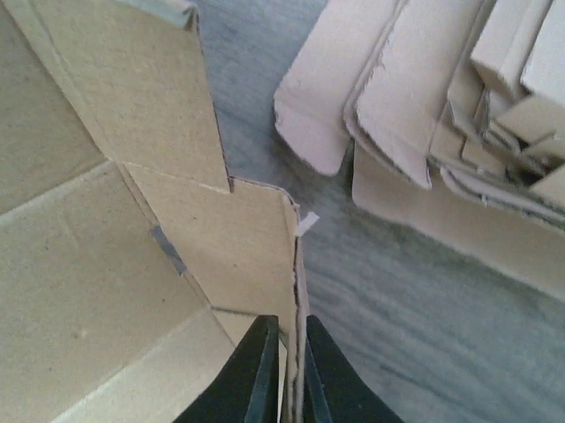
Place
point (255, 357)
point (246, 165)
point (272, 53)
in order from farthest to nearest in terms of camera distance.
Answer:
point (272, 53) → point (246, 165) → point (255, 357)

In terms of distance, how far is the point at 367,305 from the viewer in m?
0.200

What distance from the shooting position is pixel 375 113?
0.740 ft

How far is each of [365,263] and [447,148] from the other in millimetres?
101

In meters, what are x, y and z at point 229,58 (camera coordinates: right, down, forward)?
(-0.036, -0.108, 0.242)

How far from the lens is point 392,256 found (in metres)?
0.212

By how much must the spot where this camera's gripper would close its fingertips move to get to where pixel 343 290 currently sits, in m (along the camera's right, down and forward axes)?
(0.035, 0.012, 0.106)

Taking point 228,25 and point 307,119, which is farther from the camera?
point 228,25

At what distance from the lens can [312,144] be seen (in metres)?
0.209

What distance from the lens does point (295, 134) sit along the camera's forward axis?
211mm

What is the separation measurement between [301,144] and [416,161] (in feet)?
0.233

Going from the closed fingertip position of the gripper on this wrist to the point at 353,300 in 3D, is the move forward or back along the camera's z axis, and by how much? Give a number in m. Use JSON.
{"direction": "forward", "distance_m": 0.105}

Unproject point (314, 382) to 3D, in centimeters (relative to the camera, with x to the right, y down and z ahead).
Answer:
(0.6, 3.2, 6.5)

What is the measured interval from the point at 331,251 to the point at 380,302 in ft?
0.134

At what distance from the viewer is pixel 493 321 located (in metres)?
0.208

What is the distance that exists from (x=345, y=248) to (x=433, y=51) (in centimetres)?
16.8

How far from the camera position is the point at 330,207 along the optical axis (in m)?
0.216

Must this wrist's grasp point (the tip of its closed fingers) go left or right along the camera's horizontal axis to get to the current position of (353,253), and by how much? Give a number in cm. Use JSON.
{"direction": "right", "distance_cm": 4.3}

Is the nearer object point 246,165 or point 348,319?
point 348,319

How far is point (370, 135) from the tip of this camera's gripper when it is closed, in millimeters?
141

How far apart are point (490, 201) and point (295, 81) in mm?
144

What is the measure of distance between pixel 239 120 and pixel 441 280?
16.4cm

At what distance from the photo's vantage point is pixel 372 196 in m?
0.208

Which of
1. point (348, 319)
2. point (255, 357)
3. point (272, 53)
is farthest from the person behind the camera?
point (272, 53)

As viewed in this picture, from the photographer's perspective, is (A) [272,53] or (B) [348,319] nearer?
(B) [348,319]

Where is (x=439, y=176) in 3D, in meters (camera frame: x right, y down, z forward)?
(0.098, -0.022, 0.213)

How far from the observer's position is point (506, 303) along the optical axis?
213 mm
